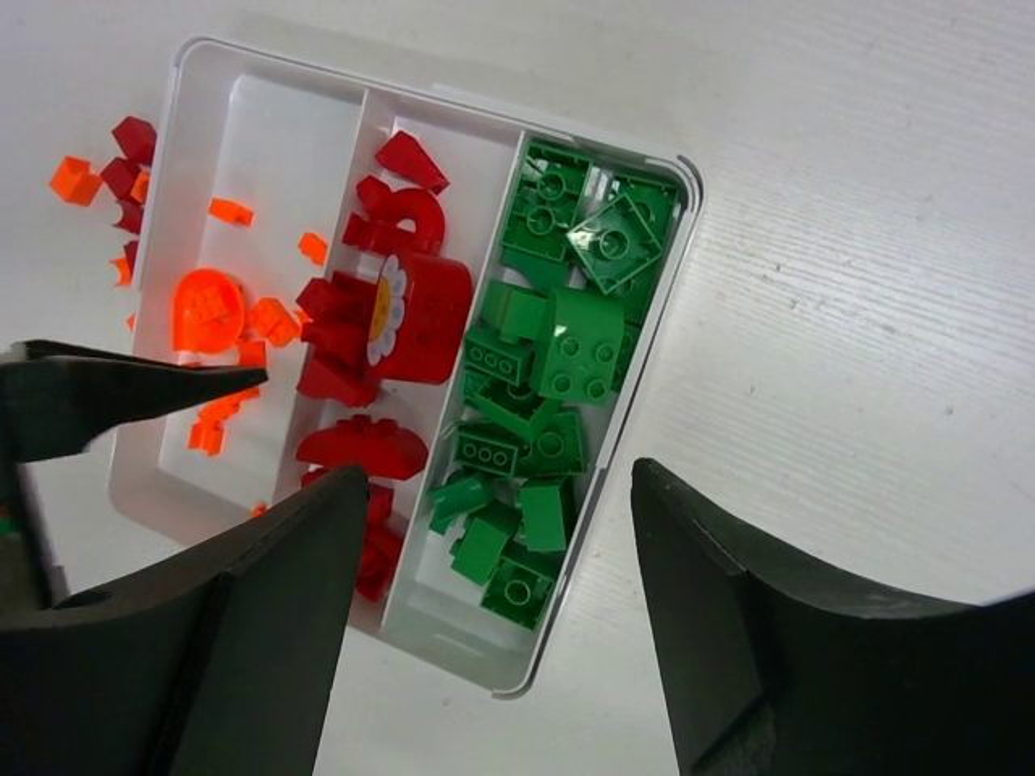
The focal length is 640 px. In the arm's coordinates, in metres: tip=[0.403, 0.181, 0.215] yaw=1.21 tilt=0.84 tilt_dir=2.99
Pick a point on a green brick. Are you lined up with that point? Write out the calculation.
Green brick: at (584, 324)
Where the gripper would land, going straight down: (592, 411)
Gap right in the picture ~ 0.003 m
Gap up in the picture ~ 0.041 m
Picture right, in the arm's axes = (cos(yaw), sin(yaw)) = (cos(1.21), sin(1.21)) = (0.353, 0.936)
Picture up, in the arm's axes = (-sin(yaw), cos(yaw)) = (-0.936, 0.353)
Move = gap right * picture right + gap up * picture up = 0.003 * (0.353, 0.936) + 0.041 * (-0.936, 0.353) = (-0.037, 0.017) m
Target = tip + move = (0.403, 0.181) + (-0.037, 0.017) = (0.366, 0.198) m
Distance to move = sqrt((-0.037)**2 + 0.017**2) = 0.041 m
Lined up (within 0.02 m)? 0.041 >= 0.02, so no
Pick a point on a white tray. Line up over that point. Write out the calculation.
White tray: at (270, 133)
Where the gripper would land, going straight down: (592, 411)
Gap right in the picture ~ -0.174 m
Gap up in the picture ~ 0.152 m
Picture right, in the arm's axes = (cos(yaw), sin(yaw)) = (cos(1.21), sin(1.21)) = (0.353, 0.936)
Picture up, in the arm's axes = (-sin(yaw), cos(yaw)) = (-0.936, 0.353)
Move = gap right * picture right + gap up * picture up = -0.174 * (0.353, 0.936) + 0.152 * (-0.936, 0.353) = (-0.204, -0.109) m
Target = tip + move = (0.403, 0.181) + (-0.204, -0.109) = (0.199, 0.072) m
Distance to move = sqrt((-0.204)**2 + (-0.109)**2) = 0.231 m
Lined up already (within 0.02 m)? 0.231 >= 0.02, so no
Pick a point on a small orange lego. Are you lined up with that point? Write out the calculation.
Small orange lego: at (73, 181)
Where the gripper would land, going straight down: (592, 411)
Gap right in the picture ~ -0.302 m
Gap up in the picture ~ 0.135 m
Picture right, in the arm's axes = (cos(yaw), sin(yaw)) = (cos(1.21), sin(1.21)) = (0.353, 0.936)
Picture up, in the arm's axes = (-sin(yaw), cos(yaw)) = (-0.936, 0.353)
Move = gap right * picture right + gap up * picture up = -0.302 * (0.353, 0.936) + 0.135 * (-0.936, 0.353) = (-0.233, -0.235) m
Target = tip + move = (0.403, 0.181) + (-0.233, -0.235) = (0.170, -0.054) m
Distance to move = sqrt((-0.233)**2 + (-0.235)**2) = 0.331 m
Lined up (within 0.02 m)? 0.331 >= 0.02, so no
